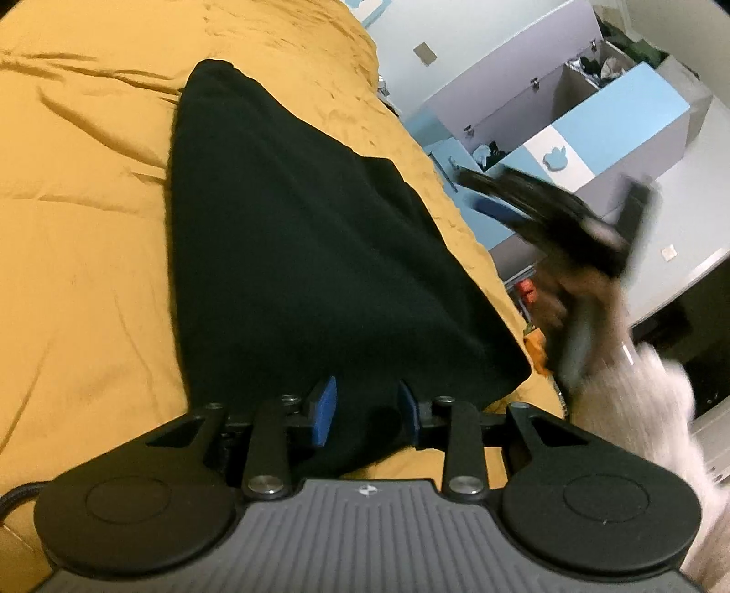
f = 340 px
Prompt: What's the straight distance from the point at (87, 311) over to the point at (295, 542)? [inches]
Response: 5.4 inches

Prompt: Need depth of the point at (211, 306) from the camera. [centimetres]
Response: 15.5 centimetres

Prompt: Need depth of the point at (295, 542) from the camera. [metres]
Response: 0.048 metres

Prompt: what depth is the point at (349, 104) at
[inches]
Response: 26.5 inches

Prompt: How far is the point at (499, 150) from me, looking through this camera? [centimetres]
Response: 190.1 centimetres

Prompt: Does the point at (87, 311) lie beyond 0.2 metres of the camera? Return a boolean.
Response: false

